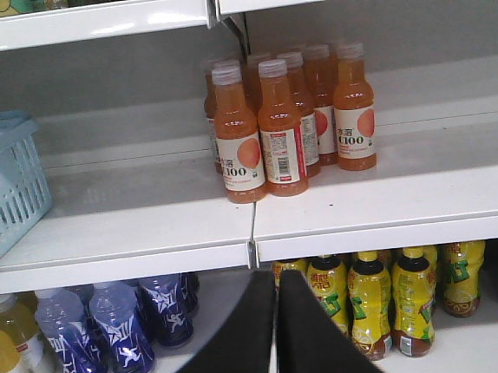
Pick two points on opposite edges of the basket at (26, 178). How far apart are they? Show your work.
Actual size ≈ 18.1 cm
Opposite edges: (26, 114), (26, 232)
Size in the image = 232 - 114 = 118 px
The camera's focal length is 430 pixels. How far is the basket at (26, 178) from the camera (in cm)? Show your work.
Distance from the camera = focal length · actual size / size in the image = 430 · 18.1 / 118 = 66.0 cm
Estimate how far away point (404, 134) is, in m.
0.836
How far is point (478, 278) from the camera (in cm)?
76.5
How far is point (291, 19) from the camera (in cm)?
77.2
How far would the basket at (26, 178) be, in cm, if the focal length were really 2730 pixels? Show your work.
Distance from the camera = focal length · actual size / size in the image = 2730 · 18.1 / 118 = 418.8 cm
